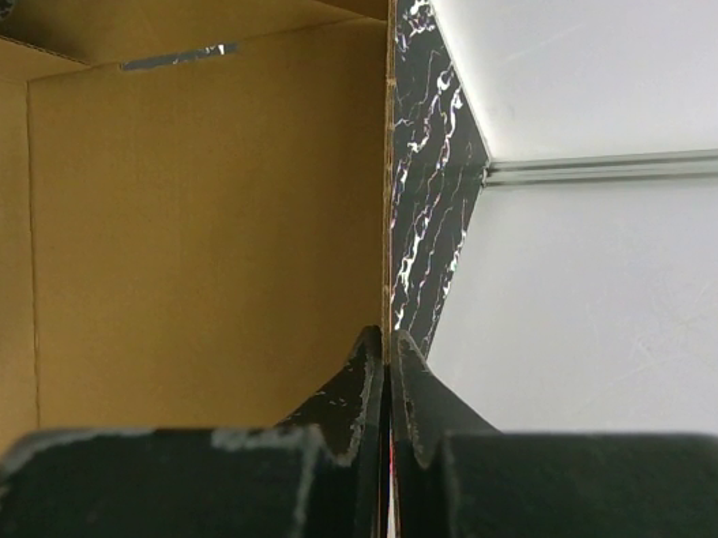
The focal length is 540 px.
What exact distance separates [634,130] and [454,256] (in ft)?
0.918

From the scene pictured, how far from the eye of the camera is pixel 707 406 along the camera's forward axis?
0.494m

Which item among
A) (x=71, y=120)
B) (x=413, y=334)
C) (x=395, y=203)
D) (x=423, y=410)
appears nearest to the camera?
(x=423, y=410)

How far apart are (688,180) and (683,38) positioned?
0.186m

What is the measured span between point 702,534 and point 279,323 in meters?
0.187

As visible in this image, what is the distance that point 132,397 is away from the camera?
9.01 inches

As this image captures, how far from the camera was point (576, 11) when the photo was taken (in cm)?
54.8

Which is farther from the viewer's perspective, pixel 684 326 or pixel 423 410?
pixel 684 326

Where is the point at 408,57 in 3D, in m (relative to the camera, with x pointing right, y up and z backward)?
(0.049, 0.211, -0.531)

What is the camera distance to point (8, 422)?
23.7cm

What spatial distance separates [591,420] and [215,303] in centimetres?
46.0

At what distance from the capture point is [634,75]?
58.6 centimetres

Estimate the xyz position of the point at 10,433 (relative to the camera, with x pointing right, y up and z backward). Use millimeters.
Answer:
(-151, -71, -238)

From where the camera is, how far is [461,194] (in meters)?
0.654

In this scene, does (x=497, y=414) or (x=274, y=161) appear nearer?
(x=274, y=161)

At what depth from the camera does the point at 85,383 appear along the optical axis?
9.30 inches

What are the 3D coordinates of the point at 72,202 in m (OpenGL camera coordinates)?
(-0.121, 0.028, -0.234)

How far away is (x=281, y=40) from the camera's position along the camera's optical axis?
20.4 centimetres

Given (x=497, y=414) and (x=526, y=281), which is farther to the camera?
(x=526, y=281)

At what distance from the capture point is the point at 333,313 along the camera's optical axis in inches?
7.96

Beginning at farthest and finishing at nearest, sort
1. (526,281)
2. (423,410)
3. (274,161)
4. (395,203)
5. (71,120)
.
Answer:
(526,281), (395,203), (71,120), (274,161), (423,410)

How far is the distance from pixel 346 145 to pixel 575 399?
46.5cm
